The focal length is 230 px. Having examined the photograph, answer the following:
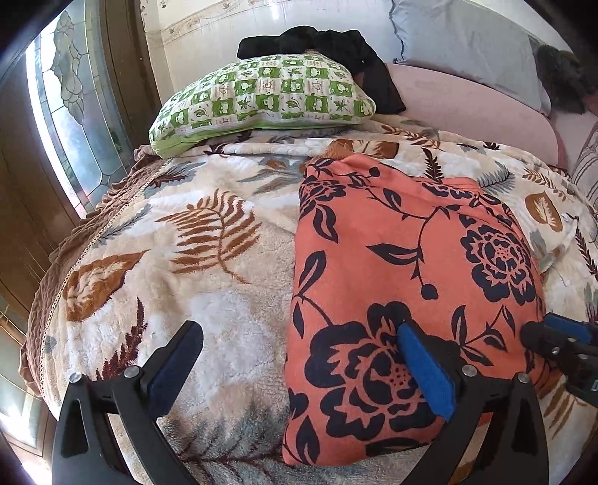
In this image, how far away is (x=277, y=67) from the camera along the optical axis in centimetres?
35.8

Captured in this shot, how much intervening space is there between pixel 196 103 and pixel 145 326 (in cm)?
43.1

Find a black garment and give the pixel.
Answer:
(329, 45)

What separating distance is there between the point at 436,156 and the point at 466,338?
15.22 inches

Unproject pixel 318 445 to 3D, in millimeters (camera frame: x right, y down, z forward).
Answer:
(8, 74, 66)

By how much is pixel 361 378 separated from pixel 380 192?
133 millimetres

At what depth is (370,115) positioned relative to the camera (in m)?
0.392

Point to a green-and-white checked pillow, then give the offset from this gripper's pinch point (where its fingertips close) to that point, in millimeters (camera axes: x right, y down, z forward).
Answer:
(262, 97), offset (-71, -347, 236)

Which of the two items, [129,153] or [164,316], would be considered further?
[129,153]

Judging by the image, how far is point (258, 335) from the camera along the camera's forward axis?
15.4 centimetres

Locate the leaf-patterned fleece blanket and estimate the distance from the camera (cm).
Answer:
(209,261), 21.2 cm

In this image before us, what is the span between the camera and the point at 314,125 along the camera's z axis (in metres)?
0.423

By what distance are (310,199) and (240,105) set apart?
0.352 metres

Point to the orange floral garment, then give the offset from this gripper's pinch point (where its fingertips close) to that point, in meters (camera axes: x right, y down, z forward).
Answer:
(411, 269), offset (0.066, -0.027, -0.009)

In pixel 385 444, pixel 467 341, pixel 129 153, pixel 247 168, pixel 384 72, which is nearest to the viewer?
pixel 385 444

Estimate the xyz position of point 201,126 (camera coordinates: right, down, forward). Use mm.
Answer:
(-199, -268, 385)

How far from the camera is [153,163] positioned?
477 millimetres

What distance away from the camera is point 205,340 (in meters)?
0.152

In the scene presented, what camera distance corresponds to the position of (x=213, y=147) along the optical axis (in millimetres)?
421

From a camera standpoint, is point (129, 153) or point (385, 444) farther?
point (129, 153)

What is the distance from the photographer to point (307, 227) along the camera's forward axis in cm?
15.1
